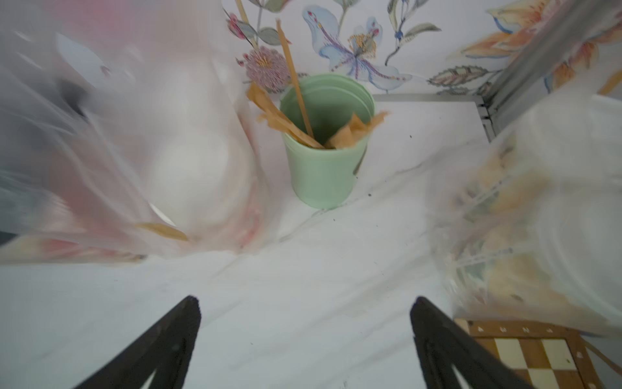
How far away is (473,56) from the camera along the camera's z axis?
1.300ft

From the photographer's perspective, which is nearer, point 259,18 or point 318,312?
point 318,312

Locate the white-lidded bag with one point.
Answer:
(185, 161)

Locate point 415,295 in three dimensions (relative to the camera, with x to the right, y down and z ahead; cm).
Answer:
(15.3, 14.0, 29.8)

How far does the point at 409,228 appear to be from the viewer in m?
0.334

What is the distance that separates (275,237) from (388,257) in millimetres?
172

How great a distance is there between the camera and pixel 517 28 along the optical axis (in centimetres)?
34.9

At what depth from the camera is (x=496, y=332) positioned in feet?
0.839

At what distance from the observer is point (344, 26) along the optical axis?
37.3 cm

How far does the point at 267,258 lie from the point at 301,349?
4.67 inches

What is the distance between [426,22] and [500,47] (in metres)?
0.143

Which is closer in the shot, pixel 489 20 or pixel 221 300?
pixel 221 300

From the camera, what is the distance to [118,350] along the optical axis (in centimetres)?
28.9

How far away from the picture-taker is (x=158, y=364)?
72 mm

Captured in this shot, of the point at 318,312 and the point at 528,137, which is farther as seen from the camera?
the point at 318,312

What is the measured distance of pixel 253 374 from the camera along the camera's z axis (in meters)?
0.273

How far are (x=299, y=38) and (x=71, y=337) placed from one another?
55.1 centimetres

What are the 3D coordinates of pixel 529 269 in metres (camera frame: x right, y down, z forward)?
(0.213, 0.073, 0.205)

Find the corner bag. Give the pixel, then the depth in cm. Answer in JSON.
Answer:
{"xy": [538, 218], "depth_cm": 19.5}
